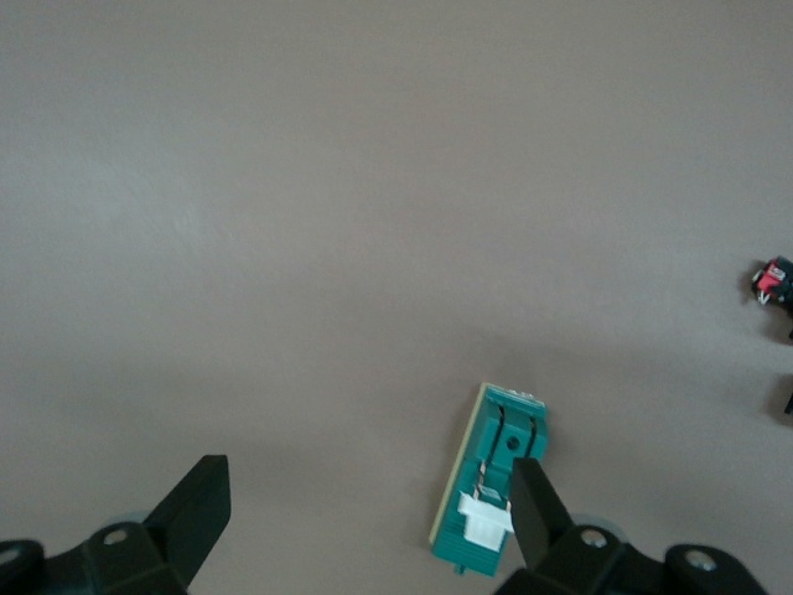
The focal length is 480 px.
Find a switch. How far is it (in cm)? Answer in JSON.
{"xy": [490, 484], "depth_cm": 30.4}
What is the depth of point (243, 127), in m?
0.368
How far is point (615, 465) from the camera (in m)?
0.346
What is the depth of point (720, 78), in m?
0.375
